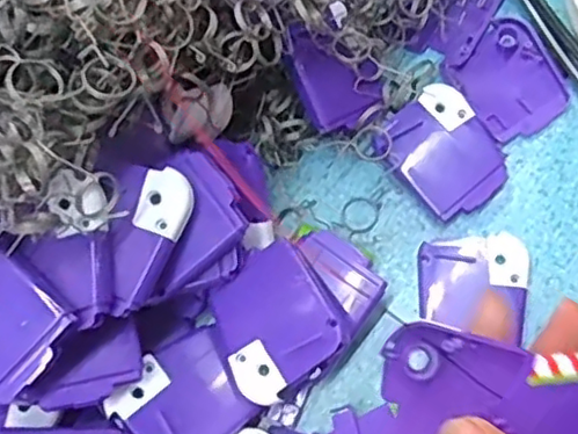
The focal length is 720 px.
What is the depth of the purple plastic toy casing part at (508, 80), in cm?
37.4
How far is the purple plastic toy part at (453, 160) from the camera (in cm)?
36.1
